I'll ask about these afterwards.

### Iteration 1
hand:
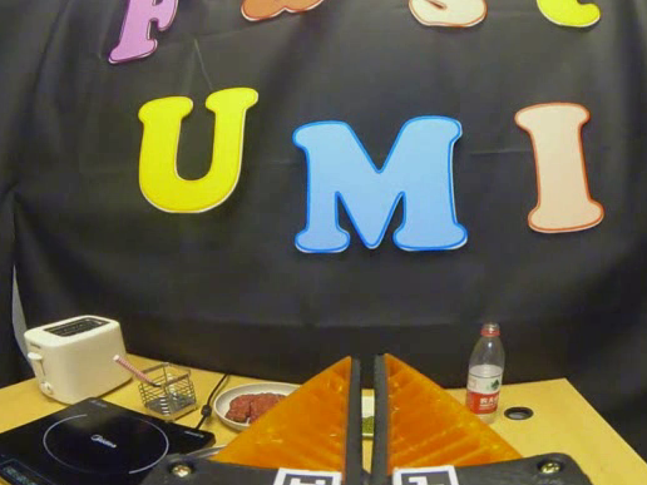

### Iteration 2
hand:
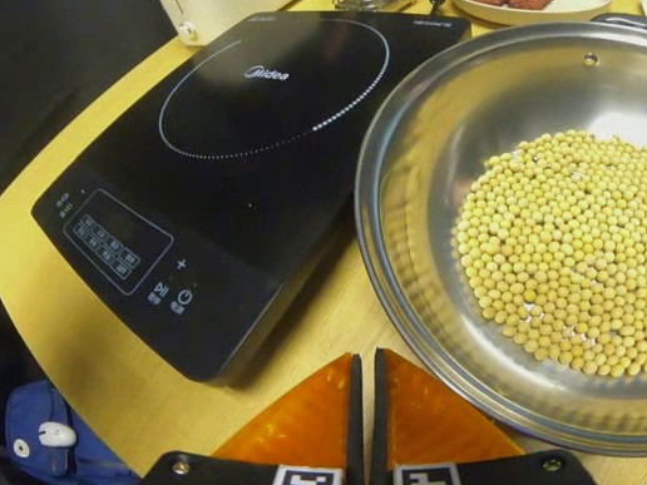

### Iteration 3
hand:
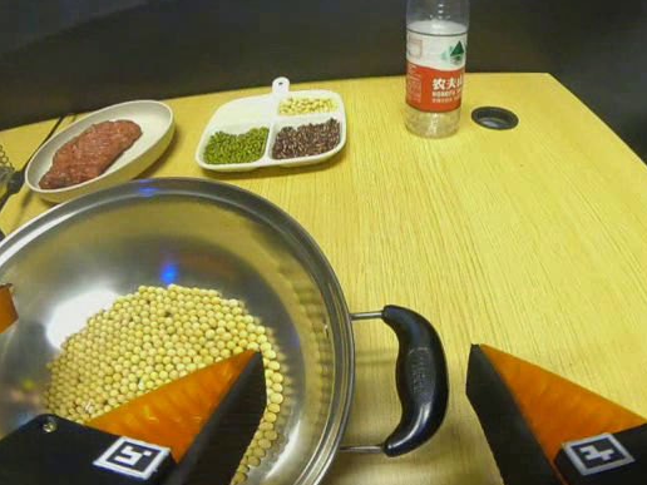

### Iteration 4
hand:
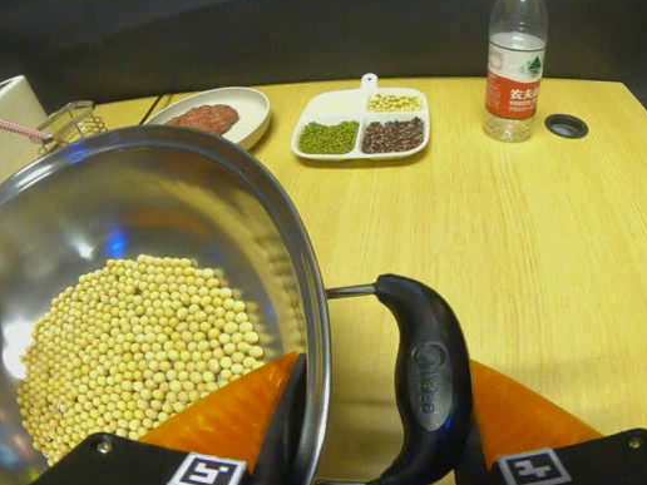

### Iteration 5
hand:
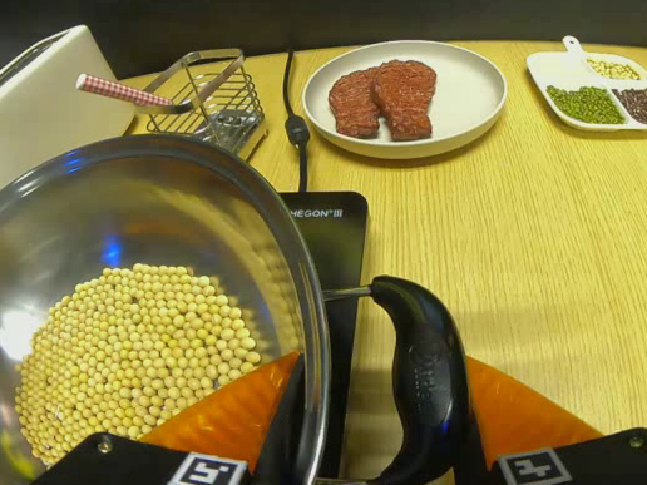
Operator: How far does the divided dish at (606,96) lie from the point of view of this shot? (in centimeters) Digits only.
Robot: 31.4
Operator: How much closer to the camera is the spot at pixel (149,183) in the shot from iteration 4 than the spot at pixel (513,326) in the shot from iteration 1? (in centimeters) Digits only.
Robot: 52.4
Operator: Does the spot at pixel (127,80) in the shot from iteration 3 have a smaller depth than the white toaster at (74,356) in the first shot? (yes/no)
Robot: Yes
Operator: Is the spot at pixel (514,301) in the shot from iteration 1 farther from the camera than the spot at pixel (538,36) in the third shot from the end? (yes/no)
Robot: Yes
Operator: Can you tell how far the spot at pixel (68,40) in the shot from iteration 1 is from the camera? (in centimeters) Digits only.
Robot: 88.6
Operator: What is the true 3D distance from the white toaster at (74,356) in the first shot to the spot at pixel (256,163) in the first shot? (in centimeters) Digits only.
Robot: 60.5
